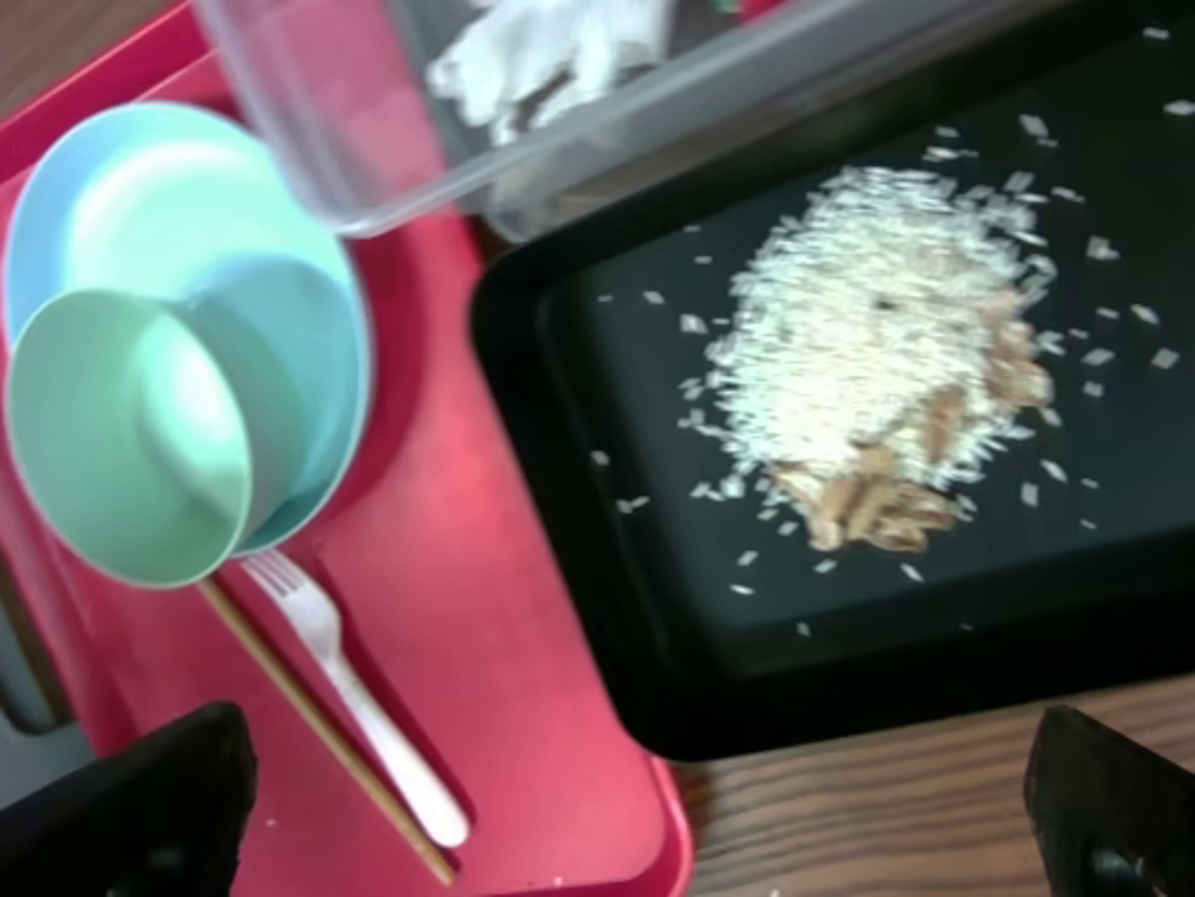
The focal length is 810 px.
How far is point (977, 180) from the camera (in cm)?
25.1
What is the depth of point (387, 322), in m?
0.322
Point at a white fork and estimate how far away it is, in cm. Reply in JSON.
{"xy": [302, 599], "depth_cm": 35.6}
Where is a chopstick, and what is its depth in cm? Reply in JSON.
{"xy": [245, 634], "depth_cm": 36.8}
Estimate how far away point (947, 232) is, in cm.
25.6
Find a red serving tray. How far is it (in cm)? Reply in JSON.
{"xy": [429, 556], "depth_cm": 34.1}
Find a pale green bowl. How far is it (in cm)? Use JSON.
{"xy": [153, 407], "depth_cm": 36.0}
